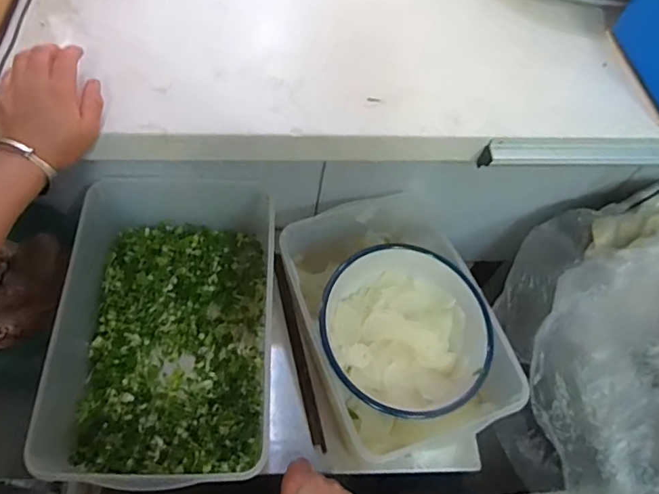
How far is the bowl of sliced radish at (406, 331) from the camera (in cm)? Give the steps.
Edge pixels: (406, 244), (406, 420)
Physical span ≈ 19.2 cm
Apparent span = 420 - 244 = 176 px
Focal length ≈ 510 px
Distance = focal length × physical span / apparent span = 510 × 19.2 / 176 = 55.6 cm
